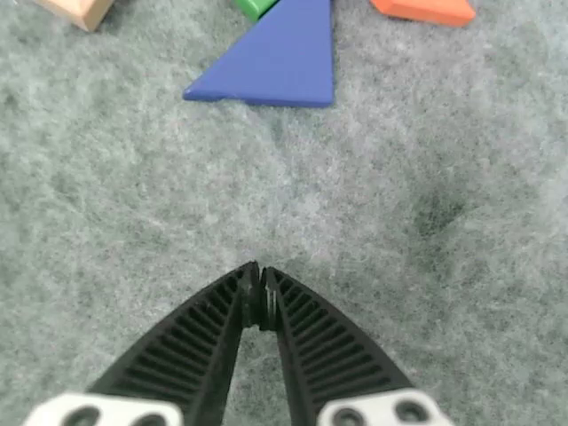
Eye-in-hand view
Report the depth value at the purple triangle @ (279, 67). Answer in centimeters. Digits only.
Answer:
13.0
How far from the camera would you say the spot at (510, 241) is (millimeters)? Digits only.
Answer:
152
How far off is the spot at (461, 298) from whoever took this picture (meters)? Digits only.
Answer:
0.147
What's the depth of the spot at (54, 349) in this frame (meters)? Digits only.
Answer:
0.121
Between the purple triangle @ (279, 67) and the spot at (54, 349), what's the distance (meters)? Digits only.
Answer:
0.112
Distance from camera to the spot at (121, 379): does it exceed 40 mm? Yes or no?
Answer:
yes
